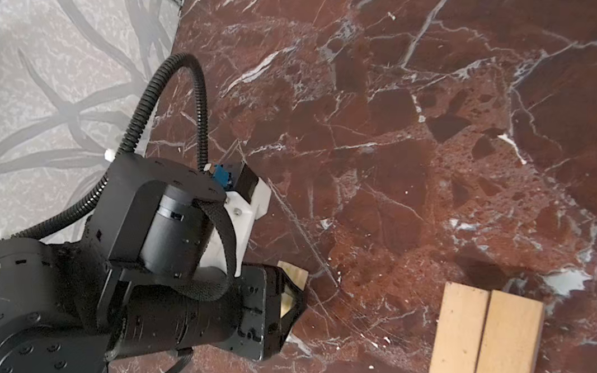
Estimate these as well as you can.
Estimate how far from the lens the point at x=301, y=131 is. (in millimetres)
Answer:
441
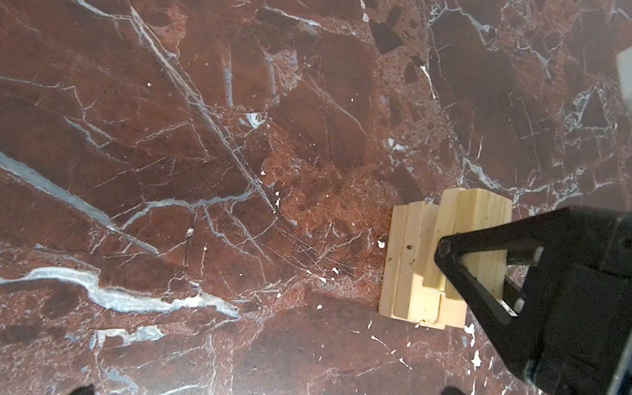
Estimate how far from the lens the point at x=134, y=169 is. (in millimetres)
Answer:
181
